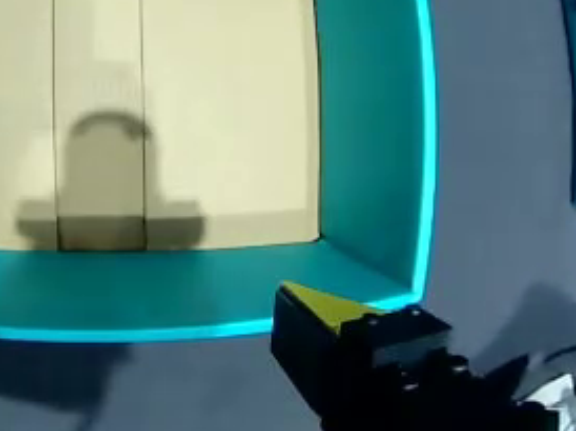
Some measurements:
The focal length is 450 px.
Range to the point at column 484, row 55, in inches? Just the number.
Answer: 16.9
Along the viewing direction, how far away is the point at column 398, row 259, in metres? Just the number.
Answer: 0.274
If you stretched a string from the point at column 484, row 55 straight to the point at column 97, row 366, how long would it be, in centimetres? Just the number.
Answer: 47.9
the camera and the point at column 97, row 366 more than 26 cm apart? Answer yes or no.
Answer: yes
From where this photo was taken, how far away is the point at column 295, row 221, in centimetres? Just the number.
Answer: 37.1
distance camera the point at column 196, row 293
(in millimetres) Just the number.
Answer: 254
